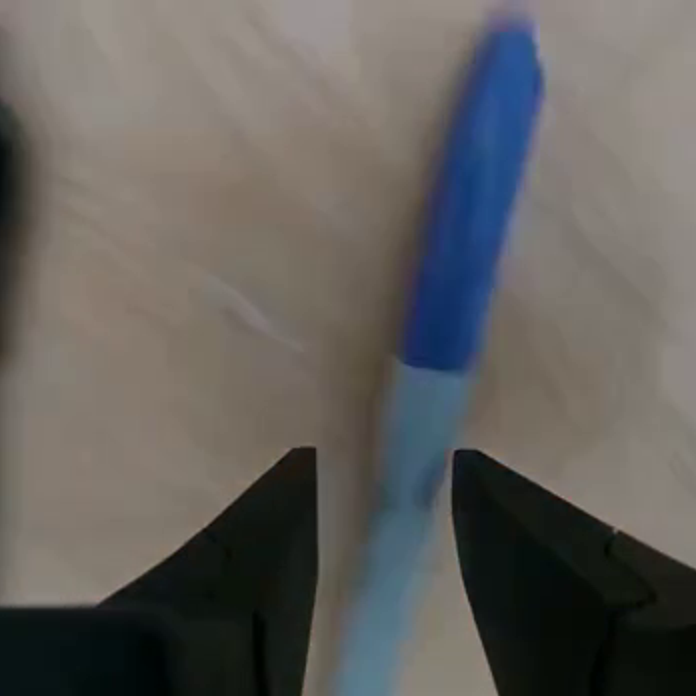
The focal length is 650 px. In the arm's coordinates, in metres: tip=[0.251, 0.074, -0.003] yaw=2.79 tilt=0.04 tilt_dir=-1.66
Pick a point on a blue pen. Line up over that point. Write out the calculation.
Blue pen: pixel (447, 261)
Going straight down, the gripper lands at: (380, 463)
Error right in the image ≈ 0.009 m
Error up in the image ≈ 0.035 m
Image right, in the arm's axes = (cos(yaw), sin(yaw)) = (cos(2.79), sin(2.79)) = (-0.939, 0.344)
Image up, in the arm's axes = (-sin(yaw), cos(yaw)) = (-0.344, -0.939)
Move = error right · image right + error up · image up = 0.009 · (-0.939, 0.344) + 0.035 · (-0.344, -0.939) = (-0.020, -0.030) m
Target = tip + move = (0.251, 0.074) + (-0.020, -0.030) = (0.231, 0.044) m
Length of the move = √((-0.020)² + (-0.030)²) = 0.036 m
Lined up before the move (within 0.02 m)? 0.036 ≥ 0.02, so no
